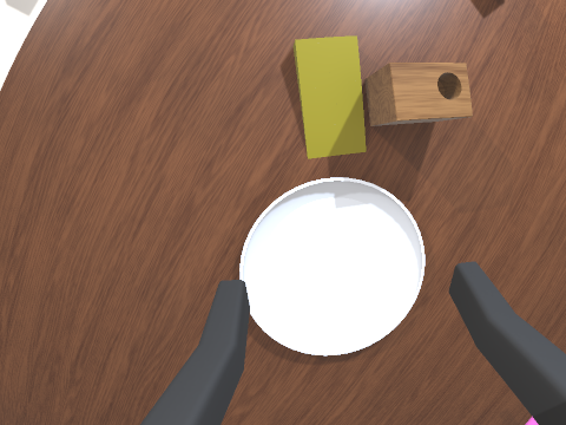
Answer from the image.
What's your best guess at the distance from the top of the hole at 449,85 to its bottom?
around 26 millimetres
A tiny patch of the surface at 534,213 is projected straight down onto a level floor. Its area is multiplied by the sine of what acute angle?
around 90 degrees
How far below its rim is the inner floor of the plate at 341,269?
around 11 millimetres
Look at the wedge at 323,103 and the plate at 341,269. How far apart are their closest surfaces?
around 20 millimetres
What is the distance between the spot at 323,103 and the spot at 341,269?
around 141 millimetres
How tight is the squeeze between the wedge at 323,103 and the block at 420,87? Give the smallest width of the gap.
around 6 millimetres
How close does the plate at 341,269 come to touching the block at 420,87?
around 46 millimetres
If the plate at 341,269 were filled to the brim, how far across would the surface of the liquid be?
around 157 millimetres
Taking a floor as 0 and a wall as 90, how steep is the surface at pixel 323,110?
around 11 degrees
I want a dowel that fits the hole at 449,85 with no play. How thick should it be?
around 20 millimetres
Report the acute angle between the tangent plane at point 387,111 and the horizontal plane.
around 90 degrees
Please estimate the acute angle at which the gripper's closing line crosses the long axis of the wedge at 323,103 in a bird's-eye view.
around 86 degrees
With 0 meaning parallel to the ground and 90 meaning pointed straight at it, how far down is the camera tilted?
around 80 degrees
